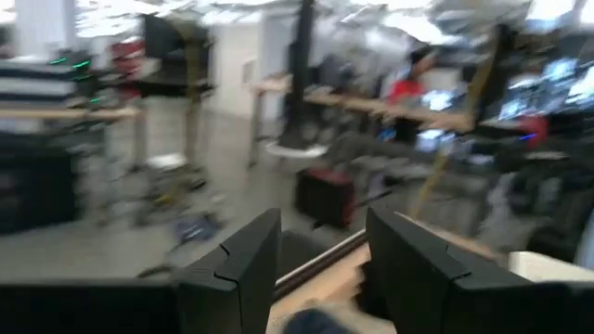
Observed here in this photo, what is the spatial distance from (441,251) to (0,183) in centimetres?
255.8

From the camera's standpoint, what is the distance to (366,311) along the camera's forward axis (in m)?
0.517

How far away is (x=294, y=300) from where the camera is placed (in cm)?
55.6

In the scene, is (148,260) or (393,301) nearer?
(393,301)

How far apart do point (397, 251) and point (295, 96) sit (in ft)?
6.354

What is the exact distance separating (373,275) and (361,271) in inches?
1.34

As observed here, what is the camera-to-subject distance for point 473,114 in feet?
3.988

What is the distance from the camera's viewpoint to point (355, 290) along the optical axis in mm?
602

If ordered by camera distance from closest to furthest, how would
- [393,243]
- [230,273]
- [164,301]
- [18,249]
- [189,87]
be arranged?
[164,301] < [230,273] < [393,243] < [18,249] < [189,87]

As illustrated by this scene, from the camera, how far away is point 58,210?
2075 mm

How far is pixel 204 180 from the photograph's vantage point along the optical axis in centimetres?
330.2

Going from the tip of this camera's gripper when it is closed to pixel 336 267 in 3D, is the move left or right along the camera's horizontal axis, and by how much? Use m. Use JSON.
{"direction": "right", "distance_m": 0.072}

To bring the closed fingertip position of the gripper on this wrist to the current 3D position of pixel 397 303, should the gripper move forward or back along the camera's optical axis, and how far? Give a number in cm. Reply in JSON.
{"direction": "back", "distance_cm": 2.8}

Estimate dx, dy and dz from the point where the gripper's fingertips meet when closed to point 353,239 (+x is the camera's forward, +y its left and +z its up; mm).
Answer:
(691, -132, -164)

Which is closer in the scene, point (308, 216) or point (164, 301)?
point (164, 301)

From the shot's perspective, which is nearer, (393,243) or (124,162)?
(393,243)

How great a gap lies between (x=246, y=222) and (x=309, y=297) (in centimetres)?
203.7

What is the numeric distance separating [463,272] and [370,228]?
4.2 cm

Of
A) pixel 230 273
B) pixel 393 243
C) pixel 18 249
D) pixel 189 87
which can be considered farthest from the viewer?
pixel 189 87

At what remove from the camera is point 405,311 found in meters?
0.077

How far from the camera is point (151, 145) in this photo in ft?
10.737

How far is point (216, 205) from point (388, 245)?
284.2 cm

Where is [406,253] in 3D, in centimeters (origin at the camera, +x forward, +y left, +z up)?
(7.5, -2.7, -2.1)

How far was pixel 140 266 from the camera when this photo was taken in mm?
1773

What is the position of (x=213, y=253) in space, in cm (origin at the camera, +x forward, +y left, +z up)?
(7.1, 2.0, -2.0)

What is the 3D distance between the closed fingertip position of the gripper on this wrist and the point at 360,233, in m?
0.770

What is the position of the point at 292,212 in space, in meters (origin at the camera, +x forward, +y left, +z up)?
(2.865, 0.065, -0.397)
